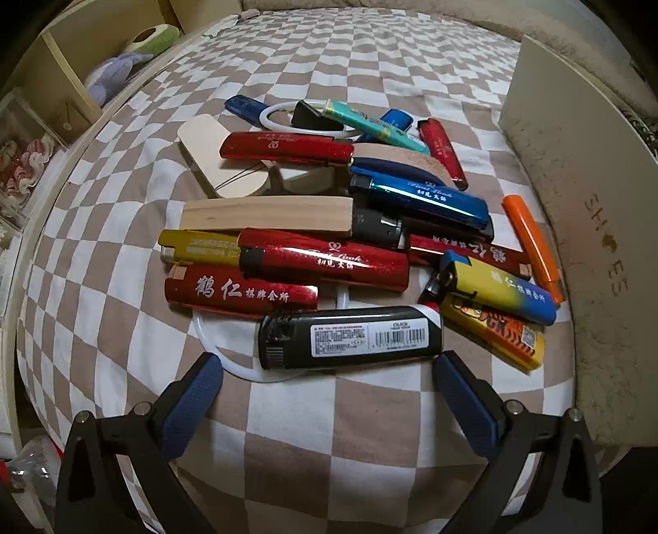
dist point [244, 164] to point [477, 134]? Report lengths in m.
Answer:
0.200 m.
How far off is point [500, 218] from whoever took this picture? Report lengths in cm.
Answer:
13.8 cm.
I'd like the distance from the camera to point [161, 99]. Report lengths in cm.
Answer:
22.5 cm.
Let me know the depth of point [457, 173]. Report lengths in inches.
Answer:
5.6 in.
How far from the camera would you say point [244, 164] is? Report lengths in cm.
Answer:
13.8 cm.
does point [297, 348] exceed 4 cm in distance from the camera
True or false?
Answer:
True.
